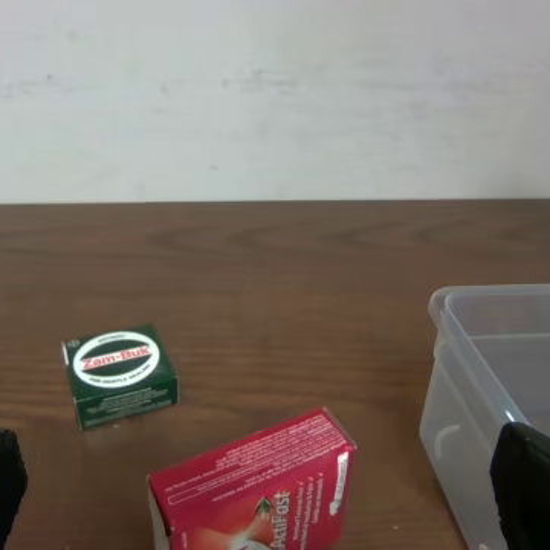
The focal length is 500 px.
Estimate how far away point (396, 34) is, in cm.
53.4
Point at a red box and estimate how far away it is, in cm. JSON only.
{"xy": [254, 497], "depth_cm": 19.5}
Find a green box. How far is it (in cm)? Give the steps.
Location: (122, 376)
Edges: (71, 386), (170, 364)
Apparent size = sqrt((170 - 71)**2 + (386 - 364)**2) = 101 px
True size ~ 6.2 cm
Distance from the camera = focal length * true size / apparent size = 500 * 6.2 / 101 = 30.7 cm
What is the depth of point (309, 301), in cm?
43.6
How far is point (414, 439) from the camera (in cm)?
30.9
